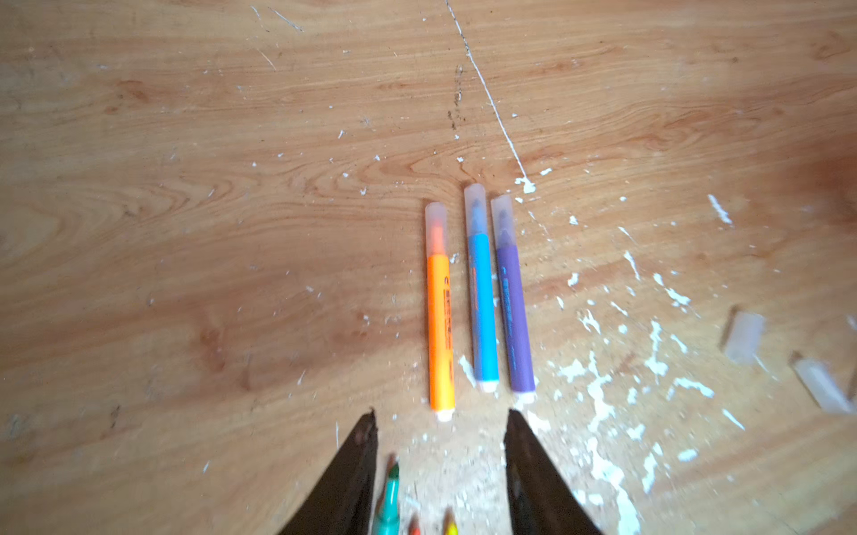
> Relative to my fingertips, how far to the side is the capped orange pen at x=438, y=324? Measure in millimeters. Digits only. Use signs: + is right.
+4
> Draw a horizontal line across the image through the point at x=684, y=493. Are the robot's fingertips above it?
yes
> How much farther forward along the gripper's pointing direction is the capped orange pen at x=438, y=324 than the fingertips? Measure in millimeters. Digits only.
97
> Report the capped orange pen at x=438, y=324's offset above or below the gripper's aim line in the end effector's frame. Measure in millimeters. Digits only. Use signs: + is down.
+38
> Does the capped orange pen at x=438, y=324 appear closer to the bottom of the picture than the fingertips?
no
